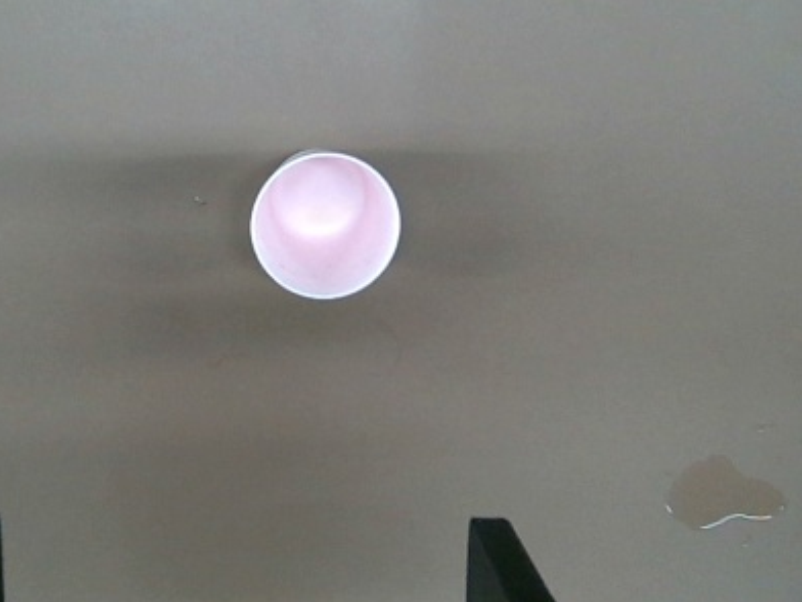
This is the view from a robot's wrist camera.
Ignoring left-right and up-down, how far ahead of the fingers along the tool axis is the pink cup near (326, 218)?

32.1 cm ahead.

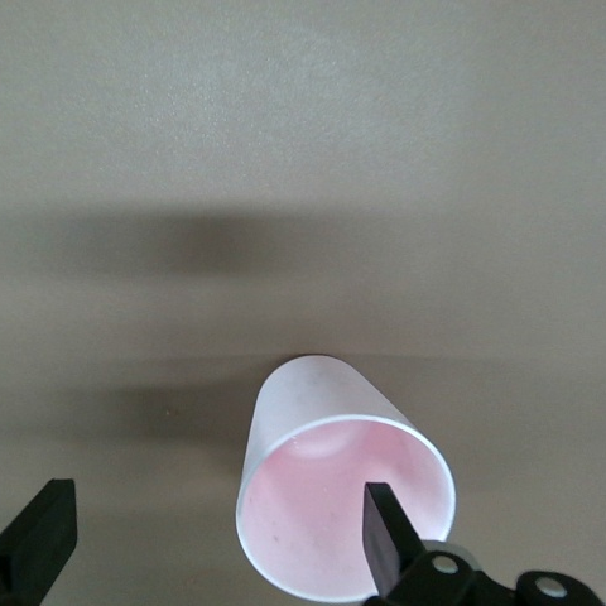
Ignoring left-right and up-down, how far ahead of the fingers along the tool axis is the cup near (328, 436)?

7.8 cm ahead.

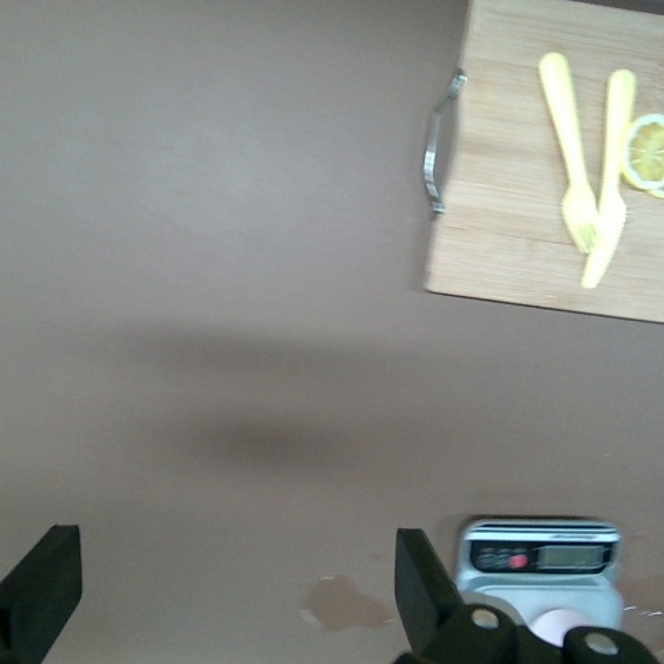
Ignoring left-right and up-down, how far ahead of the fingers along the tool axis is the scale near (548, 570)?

30.4 cm ahead.

